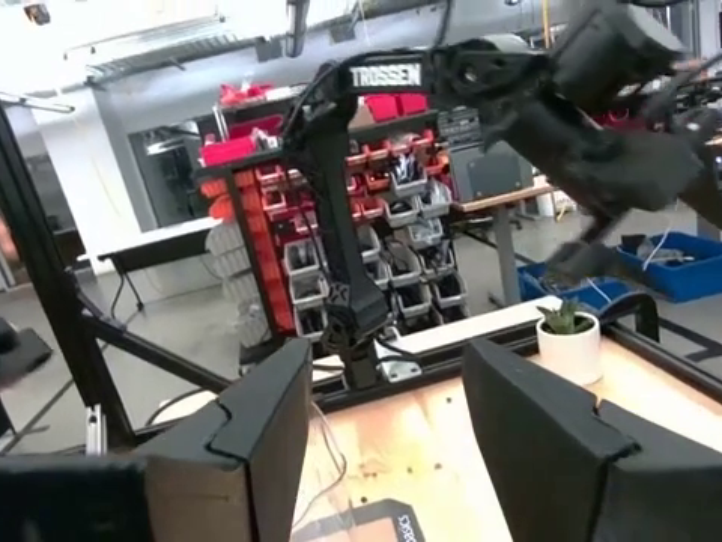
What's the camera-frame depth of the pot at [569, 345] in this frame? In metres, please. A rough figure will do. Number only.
0.6
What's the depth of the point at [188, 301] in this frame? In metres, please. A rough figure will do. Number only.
4.4
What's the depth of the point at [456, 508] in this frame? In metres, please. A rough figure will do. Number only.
0.5
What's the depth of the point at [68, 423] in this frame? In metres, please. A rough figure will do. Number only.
2.6
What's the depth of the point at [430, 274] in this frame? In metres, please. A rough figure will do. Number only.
2.3
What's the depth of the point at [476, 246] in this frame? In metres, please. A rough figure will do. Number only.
4.1
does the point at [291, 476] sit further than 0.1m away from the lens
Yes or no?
no
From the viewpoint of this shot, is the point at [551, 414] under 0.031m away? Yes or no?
no
